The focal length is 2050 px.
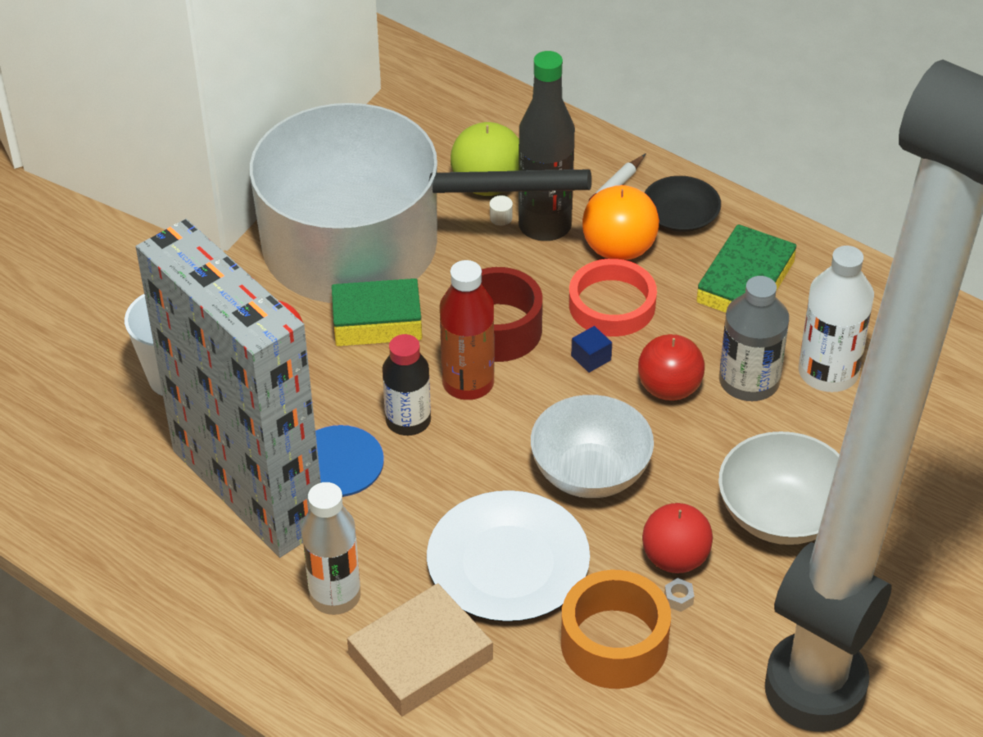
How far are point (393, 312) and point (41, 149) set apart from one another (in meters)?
0.47

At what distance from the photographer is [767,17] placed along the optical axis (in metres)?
3.69

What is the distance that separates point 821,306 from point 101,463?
73.6cm

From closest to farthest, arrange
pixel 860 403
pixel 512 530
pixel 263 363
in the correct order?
1. pixel 860 403
2. pixel 263 363
3. pixel 512 530

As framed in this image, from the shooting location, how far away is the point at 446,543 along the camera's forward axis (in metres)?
1.97

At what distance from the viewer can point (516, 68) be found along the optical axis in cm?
360.0

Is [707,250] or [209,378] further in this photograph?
[707,250]

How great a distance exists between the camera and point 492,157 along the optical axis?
7.429 ft

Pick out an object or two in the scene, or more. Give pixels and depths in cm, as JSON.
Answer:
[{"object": "nut", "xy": [682, 589], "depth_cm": 193.8}, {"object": "cube", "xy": [591, 349], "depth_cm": 211.7}]

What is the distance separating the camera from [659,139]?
136.57 inches

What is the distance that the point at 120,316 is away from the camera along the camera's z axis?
219.5 cm

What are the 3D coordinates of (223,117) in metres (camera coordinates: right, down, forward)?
(-0.281, -0.263, 2.148)

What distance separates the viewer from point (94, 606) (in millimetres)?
1936

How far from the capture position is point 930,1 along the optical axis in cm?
372.3

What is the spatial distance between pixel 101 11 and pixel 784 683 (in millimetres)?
957

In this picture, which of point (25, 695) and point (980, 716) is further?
point (25, 695)

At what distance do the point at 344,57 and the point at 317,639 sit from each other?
743 millimetres

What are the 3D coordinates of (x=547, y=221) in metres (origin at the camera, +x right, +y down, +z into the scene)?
(0.062, -0.161, 2.248)
